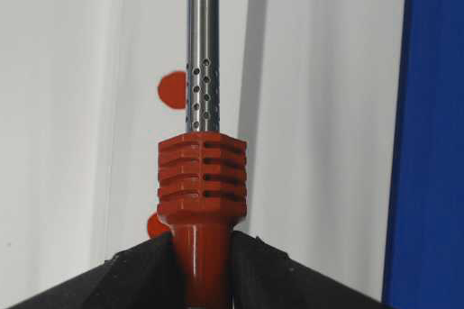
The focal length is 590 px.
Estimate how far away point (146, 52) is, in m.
0.27
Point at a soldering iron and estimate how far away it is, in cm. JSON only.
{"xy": [201, 226], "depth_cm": 15.0}
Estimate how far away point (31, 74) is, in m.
0.27
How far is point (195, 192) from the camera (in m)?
0.15
